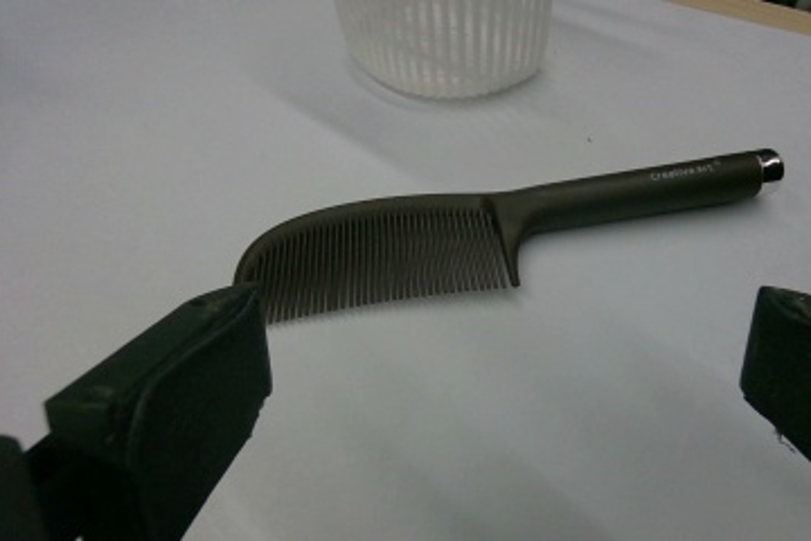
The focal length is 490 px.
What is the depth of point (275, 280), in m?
0.185
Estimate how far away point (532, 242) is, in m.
0.197
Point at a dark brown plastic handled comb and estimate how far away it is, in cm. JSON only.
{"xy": [379, 251], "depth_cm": 18.9}
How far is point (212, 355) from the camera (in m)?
0.068
